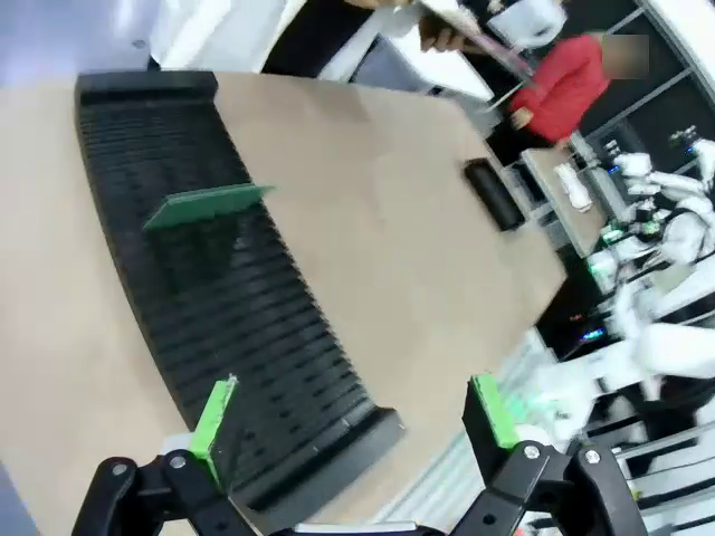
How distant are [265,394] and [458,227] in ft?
1.713

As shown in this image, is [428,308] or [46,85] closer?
[46,85]

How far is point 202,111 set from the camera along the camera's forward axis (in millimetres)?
435

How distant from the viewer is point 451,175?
32.73 inches

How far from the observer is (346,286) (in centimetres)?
49.2

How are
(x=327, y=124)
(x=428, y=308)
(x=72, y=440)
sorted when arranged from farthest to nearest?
(x=327, y=124) → (x=428, y=308) → (x=72, y=440)

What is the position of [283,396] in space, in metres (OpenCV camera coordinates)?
(-0.066, 0.110, 0.347)

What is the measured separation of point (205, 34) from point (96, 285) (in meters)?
0.443

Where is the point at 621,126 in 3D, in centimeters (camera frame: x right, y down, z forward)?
(295.5, -164.6, 363.4)

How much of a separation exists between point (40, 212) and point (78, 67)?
1559 millimetres

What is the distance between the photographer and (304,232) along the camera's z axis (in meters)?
0.489

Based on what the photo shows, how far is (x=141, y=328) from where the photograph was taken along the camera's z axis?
0.300m

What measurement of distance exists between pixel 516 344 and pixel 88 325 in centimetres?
66.1

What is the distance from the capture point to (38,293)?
0.256 m

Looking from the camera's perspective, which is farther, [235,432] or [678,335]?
[678,335]

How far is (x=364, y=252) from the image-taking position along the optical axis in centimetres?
54.1

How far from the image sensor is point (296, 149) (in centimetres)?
54.9

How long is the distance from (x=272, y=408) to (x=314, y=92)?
1.747 ft

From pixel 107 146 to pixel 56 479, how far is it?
30.6 cm

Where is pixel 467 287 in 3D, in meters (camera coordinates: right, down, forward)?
(0.187, 0.023, 0.666)

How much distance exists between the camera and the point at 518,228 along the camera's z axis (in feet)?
3.046

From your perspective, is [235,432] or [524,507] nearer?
[524,507]

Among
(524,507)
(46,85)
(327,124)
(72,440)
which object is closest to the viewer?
(524,507)
